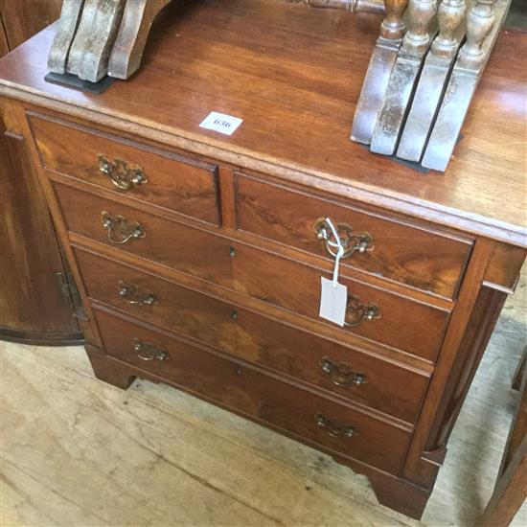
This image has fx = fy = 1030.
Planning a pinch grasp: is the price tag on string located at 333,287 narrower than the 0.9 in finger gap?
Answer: No.
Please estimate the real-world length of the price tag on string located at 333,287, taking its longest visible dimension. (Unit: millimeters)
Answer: Approximately 169 mm.
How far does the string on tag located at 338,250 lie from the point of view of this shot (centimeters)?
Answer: 161.4 cm, roughly.
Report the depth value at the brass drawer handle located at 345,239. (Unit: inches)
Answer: Roughly 63.0 in.
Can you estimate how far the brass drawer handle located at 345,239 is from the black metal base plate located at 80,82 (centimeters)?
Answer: It comes to 50.5 cm.
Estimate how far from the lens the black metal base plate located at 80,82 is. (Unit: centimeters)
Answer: Approximately 167.8 cm.
